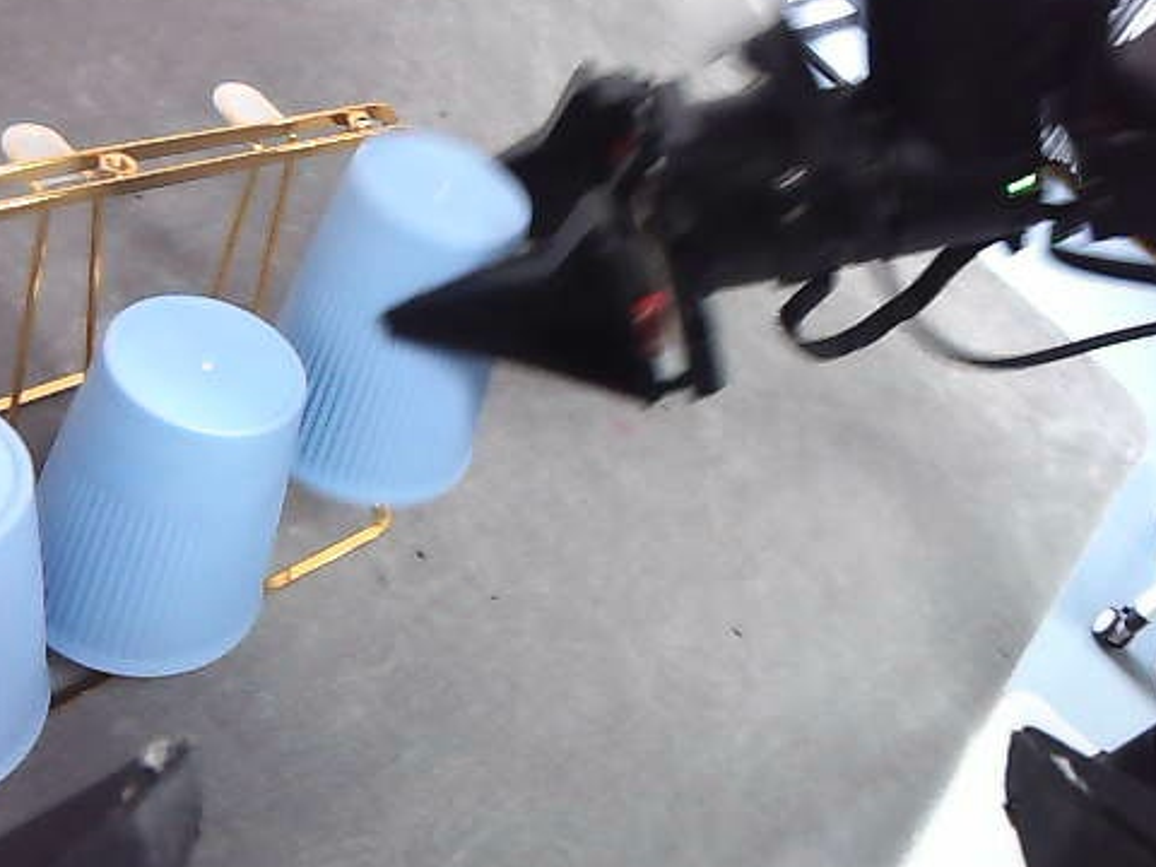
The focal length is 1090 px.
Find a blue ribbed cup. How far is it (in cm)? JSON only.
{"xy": [162, 490], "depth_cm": 31.3}
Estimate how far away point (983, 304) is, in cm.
88.2
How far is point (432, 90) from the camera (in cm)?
72.3
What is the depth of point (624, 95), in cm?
36.5
